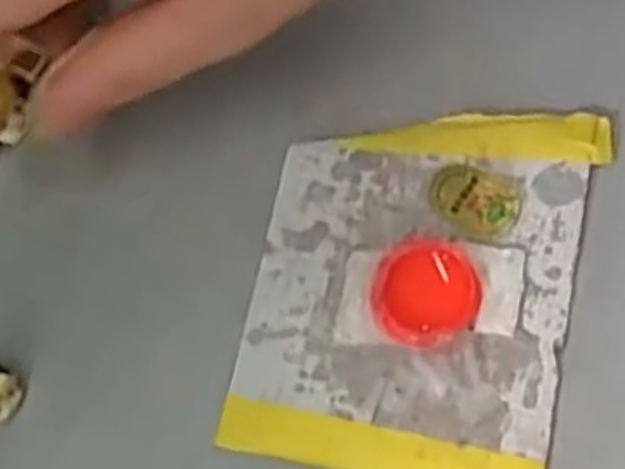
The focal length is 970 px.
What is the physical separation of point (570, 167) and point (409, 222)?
0.160 ft

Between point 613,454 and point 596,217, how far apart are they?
0.219 feet

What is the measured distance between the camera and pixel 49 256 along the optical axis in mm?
293

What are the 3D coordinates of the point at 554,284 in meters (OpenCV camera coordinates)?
(0.068, 0.014, 0.264)

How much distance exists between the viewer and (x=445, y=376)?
0.26 metres

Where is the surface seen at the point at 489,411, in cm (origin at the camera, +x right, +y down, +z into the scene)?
(4.8, 4.8, 25.6)

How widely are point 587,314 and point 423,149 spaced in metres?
0.07

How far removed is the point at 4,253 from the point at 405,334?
0.12 meters

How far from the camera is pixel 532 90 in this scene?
28.5 centimetres

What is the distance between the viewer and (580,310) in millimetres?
261

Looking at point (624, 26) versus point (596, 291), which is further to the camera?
point (624, 26)

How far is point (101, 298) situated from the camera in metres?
0.29

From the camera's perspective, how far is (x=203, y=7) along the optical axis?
0.843 ft

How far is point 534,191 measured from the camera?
0.895 ft

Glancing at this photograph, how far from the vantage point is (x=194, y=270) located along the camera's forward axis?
0.29 m

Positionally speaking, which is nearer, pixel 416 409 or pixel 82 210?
pixel 416 409

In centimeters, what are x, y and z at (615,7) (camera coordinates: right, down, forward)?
(9.3, -7.0, 29.4)

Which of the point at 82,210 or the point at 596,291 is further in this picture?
the point at 82,210

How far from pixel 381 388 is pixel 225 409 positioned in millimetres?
44

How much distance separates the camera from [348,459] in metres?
0.26

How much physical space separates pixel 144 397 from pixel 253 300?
4.1 cm
